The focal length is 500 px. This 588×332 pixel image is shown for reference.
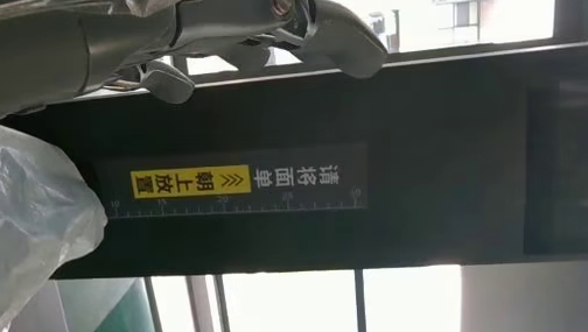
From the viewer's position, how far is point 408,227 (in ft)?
1.206

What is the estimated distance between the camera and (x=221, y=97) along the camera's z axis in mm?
358

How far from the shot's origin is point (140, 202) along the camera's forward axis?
382 mm

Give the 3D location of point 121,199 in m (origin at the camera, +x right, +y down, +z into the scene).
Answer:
(-0.135, 0.026, 0.383)

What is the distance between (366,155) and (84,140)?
21.2cm

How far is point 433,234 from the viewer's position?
1.204 ft

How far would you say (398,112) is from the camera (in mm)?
349

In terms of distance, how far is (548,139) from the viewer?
1.132 feet

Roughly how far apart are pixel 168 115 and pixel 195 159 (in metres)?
0.037

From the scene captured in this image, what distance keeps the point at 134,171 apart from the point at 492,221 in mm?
263

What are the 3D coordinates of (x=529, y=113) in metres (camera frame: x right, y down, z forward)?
(0.152, -0.034, 0.342)

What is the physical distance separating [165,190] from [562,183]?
0.280 metres

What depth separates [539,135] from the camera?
34.5 cm

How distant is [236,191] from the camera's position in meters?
0.373

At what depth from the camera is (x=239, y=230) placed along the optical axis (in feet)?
1.248

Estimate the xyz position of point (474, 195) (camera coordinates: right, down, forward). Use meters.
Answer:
(0.123, 0.021, 0.357)
